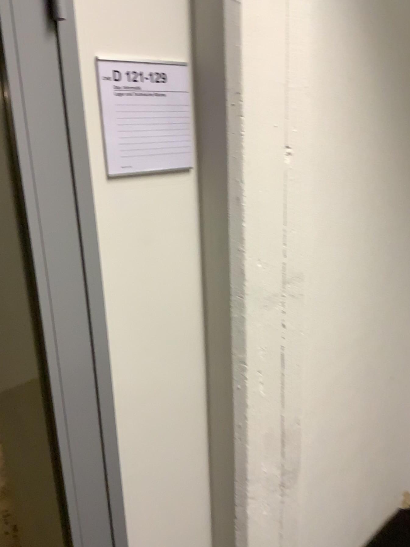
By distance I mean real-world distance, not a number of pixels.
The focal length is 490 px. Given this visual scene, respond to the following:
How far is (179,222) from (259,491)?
768 millimetres

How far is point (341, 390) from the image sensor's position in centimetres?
157

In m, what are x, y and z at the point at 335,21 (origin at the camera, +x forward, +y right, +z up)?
(1.17, 0.31, 0.61)

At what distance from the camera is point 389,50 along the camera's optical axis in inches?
53.9

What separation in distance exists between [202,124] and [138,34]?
0.71ft

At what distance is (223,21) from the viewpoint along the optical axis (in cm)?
95

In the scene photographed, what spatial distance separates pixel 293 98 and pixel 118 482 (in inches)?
38.0

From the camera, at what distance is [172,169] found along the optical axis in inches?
41.6

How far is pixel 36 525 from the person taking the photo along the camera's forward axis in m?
1.69

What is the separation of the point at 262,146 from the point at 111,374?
59cm

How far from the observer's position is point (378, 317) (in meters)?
1.64

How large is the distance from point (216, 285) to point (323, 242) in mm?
365

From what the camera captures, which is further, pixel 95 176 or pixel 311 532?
pixel 311 532

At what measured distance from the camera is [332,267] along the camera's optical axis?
138 cm

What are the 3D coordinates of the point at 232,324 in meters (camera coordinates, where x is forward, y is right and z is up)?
(1.14, 0.06, -0.12)

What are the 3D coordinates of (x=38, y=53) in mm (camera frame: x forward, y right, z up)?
(819, -282, 373)

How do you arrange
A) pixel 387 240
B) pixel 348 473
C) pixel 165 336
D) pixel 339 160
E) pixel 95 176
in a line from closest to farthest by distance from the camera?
1. pixel 95 176
2. pixel 165 336
3. pixel 339 160
4. pixel 387 240
5. pixel 348 473

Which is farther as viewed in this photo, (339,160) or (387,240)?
(387,240)

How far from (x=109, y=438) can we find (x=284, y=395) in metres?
0.49

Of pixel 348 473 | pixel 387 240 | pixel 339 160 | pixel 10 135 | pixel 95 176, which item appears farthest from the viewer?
pixel 348 473

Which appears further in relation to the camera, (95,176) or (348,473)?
(348,473)

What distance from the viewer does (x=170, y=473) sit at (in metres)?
1.25

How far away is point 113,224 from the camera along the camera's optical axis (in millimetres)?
990
